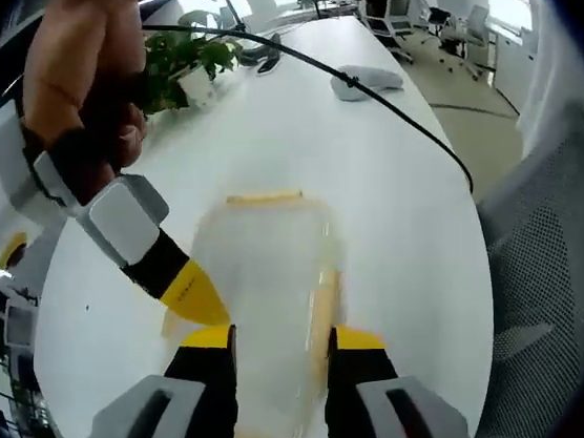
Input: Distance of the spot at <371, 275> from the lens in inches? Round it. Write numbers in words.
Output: seven inches
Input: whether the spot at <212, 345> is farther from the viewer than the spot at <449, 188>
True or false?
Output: false
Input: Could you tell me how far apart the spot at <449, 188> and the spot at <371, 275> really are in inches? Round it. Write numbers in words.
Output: six inches
